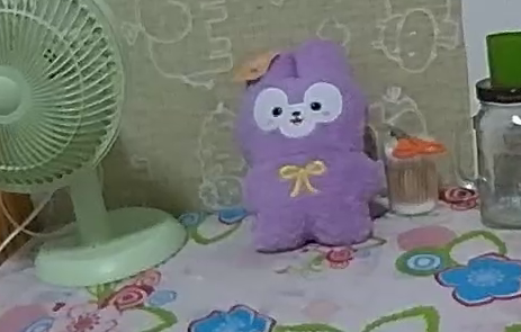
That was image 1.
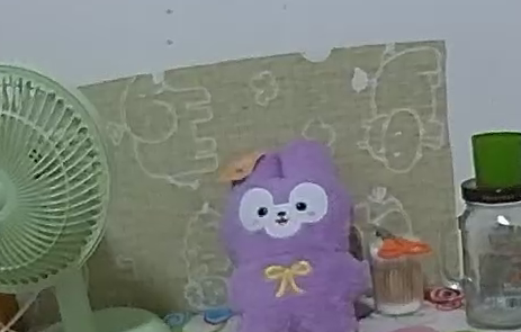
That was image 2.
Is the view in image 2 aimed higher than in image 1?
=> yes
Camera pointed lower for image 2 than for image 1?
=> no
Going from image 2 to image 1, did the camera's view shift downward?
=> yes
